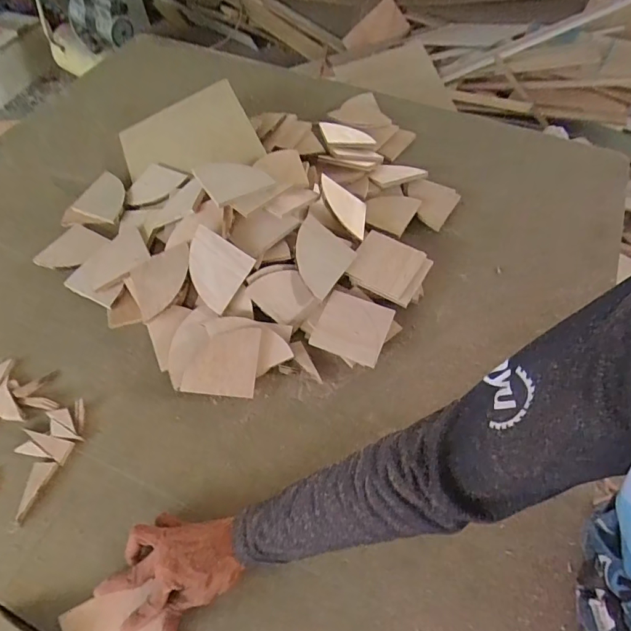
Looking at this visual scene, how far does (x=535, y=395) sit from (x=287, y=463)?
1.207 ft

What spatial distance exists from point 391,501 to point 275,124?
28.43 inches

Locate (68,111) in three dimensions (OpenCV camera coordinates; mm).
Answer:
(-542, -449, 1011)

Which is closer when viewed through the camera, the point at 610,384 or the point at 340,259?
the point at 610,384

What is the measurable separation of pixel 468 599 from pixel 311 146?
781 millimetres

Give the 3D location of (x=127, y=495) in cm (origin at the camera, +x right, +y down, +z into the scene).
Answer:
(-23.5, 22.6, 57.7)

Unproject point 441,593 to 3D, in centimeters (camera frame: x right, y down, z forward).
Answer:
(14.2, 31.3, 51.9)

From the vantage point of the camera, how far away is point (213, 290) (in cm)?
67.5

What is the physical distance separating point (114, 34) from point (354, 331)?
219.7cm

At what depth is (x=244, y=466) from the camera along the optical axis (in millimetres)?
596

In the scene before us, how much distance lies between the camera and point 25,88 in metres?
2.326

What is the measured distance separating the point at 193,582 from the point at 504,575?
1.140 feet

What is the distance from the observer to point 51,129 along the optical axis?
96.7cm

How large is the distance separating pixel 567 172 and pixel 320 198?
476 millimetres

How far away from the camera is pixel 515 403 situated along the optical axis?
0.323 metres

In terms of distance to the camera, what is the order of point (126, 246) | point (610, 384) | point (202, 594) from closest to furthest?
1. point (610, 384)
2. point (202, 594)
3. point (126, 246)

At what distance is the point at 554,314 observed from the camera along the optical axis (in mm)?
695

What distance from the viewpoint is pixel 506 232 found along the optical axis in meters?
0.802

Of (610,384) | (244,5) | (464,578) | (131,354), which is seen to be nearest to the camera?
(610,384)

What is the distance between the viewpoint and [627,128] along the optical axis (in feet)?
4.628

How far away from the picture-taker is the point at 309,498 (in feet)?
1.473

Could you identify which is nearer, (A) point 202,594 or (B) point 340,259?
(A) point 202,594
